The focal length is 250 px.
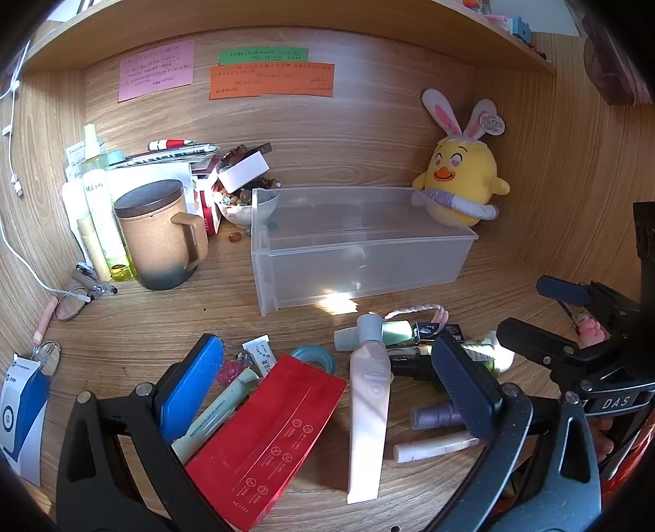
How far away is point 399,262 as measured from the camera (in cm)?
25.7

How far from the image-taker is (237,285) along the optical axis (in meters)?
0.28

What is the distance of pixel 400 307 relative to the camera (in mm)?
268

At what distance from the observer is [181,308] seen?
24.4 centimetres

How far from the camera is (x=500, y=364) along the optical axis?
0.17 m

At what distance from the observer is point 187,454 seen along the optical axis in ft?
0.40

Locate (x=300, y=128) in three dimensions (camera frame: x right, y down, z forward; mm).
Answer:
(-46, -237, 390)

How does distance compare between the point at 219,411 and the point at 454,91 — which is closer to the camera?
the point at 219,411

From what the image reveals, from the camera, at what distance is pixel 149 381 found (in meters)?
0.17

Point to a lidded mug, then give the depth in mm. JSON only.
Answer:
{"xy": [159, 233], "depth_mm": 221}

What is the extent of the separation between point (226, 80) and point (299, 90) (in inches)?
4.94

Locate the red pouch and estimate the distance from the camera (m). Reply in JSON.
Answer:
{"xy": [265, 442], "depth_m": 0.122}

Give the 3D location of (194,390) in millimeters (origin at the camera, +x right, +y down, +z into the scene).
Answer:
(-49, 47, 76)

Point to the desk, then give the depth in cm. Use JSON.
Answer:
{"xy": [163, 327], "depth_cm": 22.0}

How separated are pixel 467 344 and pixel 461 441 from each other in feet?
0.27

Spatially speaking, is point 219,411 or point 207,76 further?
point 207,76

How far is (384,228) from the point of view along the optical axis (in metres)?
0.41

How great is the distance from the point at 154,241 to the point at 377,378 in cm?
25.0

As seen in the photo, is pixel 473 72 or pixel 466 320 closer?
pixel 466 320

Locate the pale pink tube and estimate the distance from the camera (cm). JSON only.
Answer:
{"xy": [368, 413], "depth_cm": 14.4}

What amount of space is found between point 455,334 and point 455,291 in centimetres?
9.7
